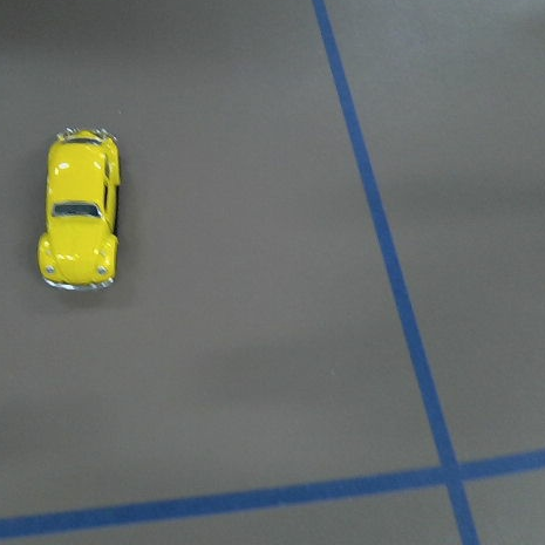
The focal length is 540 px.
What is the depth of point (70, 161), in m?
0.348
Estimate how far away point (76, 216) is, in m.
0.337
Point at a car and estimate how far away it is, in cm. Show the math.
Position in the image: (79, 243)
Endpoints: (76, 290), (82, 129)
Size in pixels = √((82 - 76)² + (290 - 129)²) = 161 px
True size ≈ 10.8 cm
Distance from the camera = focal length × true size / size in pixels = 540 × 10.8 / 161 = 36.2 cm
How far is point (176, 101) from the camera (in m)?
0.413
